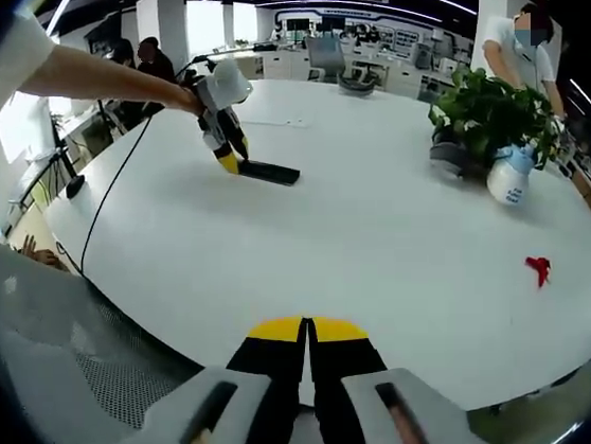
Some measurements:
From where this photo was taken, how far away is pixel (x=165, y=380)? Report lengths in millimeters. Digits only.
Answer: 177
The whole table located at (x=394, y=247) nearer to the lens than the remote control located at (x=268, y=172)?
Answer: yes
Which one's nearer, pixel (x=206, y=190) or pixel (x=309, y=154)?
Answer: pixel (x=206, y=190)
How far is pixel (x=378, y=32) from me, looking through this camera? Report lengths in millimeters. Digits only.
Answer: 3440
Is the camera more than 3000 mm away from pixel (x=386, y=46)?
Answer: yes
